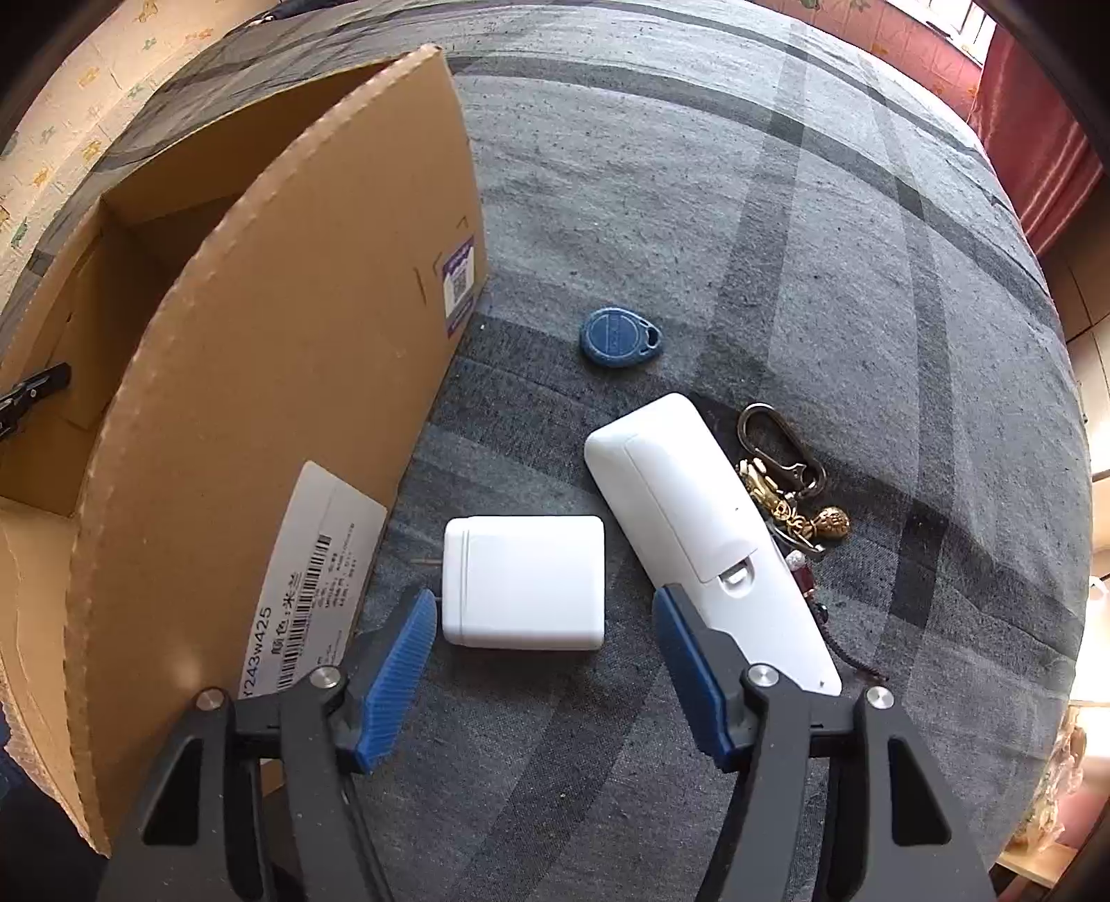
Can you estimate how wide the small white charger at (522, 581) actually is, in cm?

5.0 centimetres wide.

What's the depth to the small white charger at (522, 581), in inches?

Roughly 5.0 inches.

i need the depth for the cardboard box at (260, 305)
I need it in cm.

The cardboard box at (260, 305) sits about 6.2 centimetres away.

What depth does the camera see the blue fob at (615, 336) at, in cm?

That's 16.2 centimetres.

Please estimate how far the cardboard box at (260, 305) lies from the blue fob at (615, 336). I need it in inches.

I get 5.1 inches.

